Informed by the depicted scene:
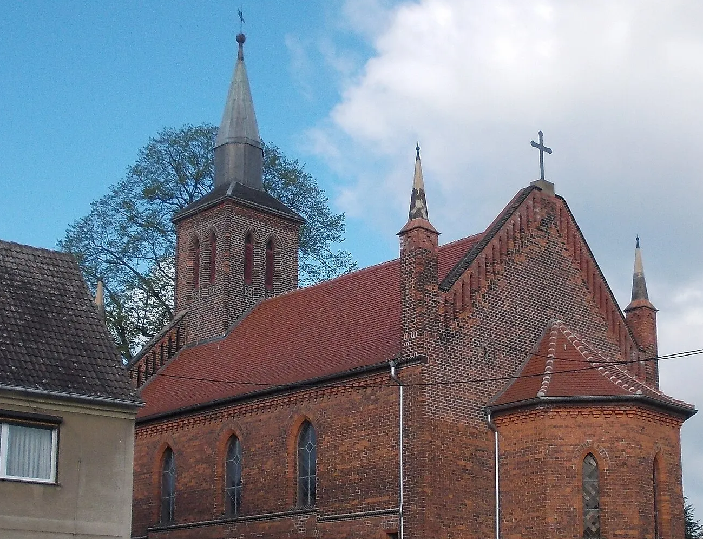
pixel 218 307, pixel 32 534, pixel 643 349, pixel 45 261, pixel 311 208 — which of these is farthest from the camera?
pixel 311 208

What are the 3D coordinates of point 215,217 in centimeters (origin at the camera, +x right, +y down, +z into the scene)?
(-459, -173, 4070)

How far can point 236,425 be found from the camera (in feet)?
106

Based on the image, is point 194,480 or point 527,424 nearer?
point 527,424

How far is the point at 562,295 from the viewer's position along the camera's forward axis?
3122cm

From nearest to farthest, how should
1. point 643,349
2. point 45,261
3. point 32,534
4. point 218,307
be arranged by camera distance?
point 32,534, point 45,261, point 643,349, point 218,307

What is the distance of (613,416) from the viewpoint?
26419 millimetres

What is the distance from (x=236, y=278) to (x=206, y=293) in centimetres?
116

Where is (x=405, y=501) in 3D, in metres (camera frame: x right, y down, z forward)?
(1.19, 5.18, 26.46)

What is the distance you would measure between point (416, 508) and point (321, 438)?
13.1 ft

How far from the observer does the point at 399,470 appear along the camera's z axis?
26.8 metres

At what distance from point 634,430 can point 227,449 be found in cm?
1165

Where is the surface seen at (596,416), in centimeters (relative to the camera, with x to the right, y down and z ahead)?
(549, 329, 2647)

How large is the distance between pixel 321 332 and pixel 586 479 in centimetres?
916

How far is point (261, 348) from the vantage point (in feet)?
113

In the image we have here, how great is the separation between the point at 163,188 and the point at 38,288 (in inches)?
934

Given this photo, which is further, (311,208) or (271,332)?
(311,208)

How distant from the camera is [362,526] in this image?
27423mm

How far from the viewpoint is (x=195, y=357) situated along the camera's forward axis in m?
37.7

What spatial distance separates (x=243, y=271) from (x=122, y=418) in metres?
17.5

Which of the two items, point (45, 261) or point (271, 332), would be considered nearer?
point (45, 261)

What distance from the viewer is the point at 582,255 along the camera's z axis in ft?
105

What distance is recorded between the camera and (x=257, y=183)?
141ft
